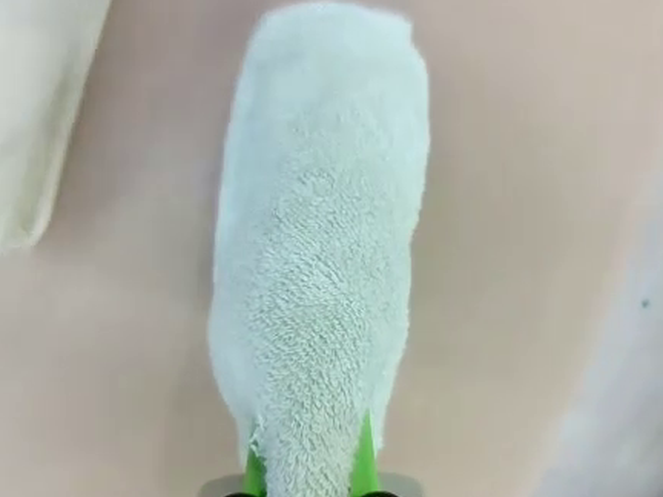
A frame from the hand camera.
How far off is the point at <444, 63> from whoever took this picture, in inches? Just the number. 12.0
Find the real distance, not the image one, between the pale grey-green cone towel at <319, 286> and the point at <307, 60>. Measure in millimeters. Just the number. 78
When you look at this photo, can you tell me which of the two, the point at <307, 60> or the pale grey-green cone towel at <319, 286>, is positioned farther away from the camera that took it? point at <307, 60>
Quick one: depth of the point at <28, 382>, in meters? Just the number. 0.329
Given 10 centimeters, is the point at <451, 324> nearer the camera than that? No.
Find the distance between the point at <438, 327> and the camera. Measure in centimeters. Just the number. 34.0
